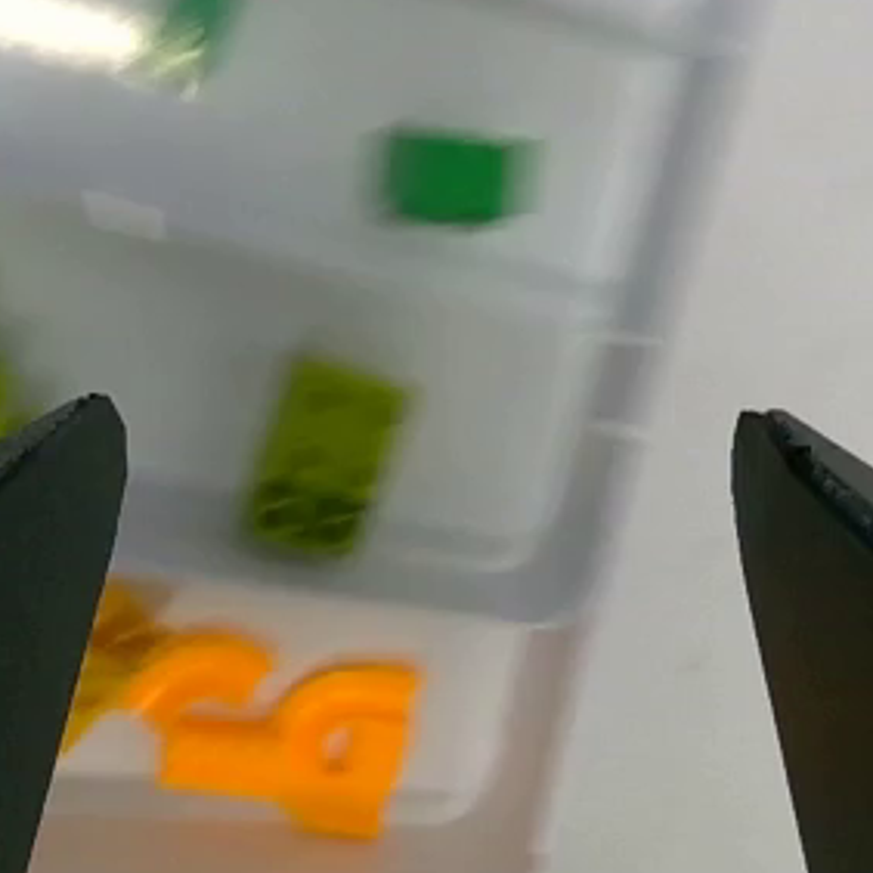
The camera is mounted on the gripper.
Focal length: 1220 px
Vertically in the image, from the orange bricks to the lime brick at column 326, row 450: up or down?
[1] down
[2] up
2
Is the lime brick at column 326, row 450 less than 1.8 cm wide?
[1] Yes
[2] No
2
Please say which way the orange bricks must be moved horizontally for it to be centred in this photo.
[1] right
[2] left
1
